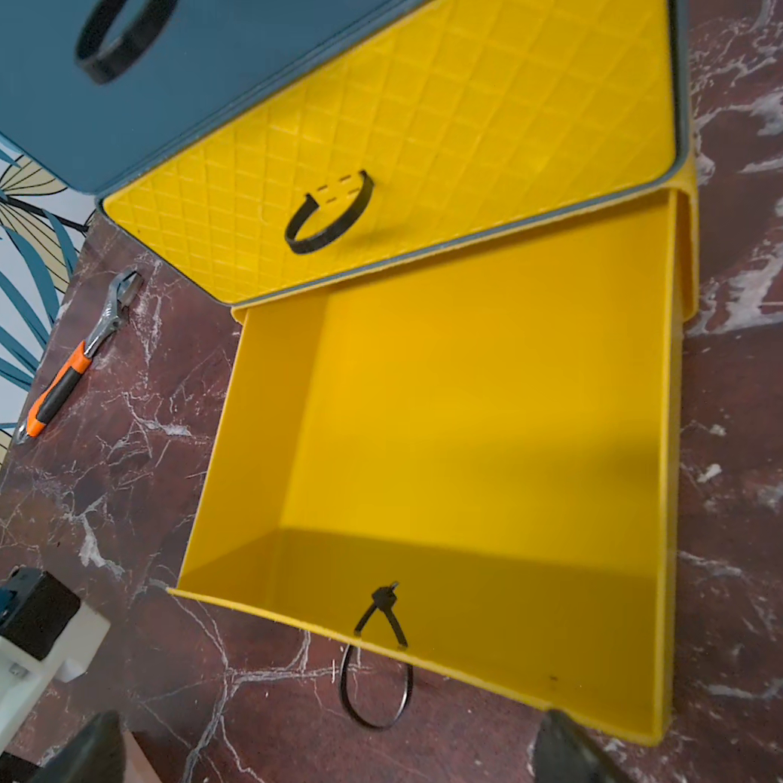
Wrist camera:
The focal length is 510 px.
the bottom yellow drawer at 451,435 camera range: 24.0 centimeters
lateral gap to the bottom yellow drawer at 451,435: 5.8 centimeters to the right
